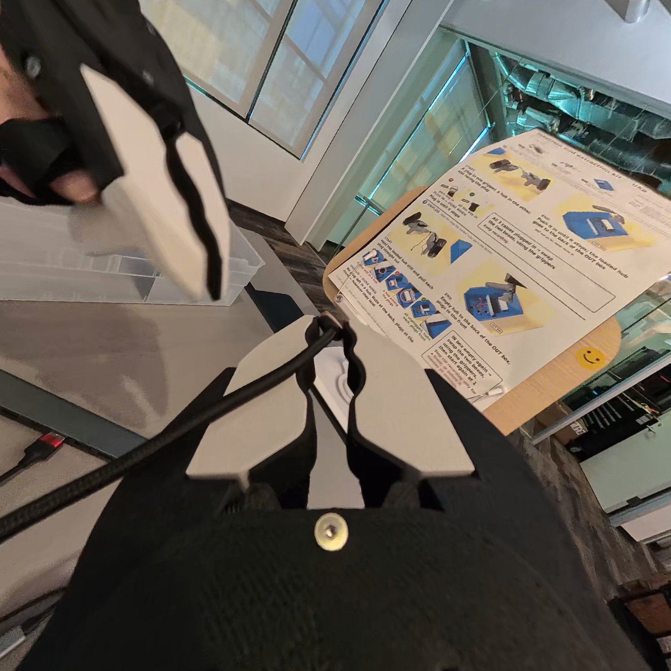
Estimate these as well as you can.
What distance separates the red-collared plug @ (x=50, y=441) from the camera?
I'd estimate 0.7 ft.
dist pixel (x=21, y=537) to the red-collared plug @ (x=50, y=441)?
The distance is about 0.2 ft.
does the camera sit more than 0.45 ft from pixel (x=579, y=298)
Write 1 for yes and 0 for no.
1
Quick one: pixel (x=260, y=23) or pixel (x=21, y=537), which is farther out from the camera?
Pixel (x=260, y=23) sits farther back.
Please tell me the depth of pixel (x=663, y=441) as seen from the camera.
10.3 ft.
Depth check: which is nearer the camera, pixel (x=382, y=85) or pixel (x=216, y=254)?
It's pixel (x=216, y=254).
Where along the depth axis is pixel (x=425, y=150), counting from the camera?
It's roughly 13.9 ft from the lens.
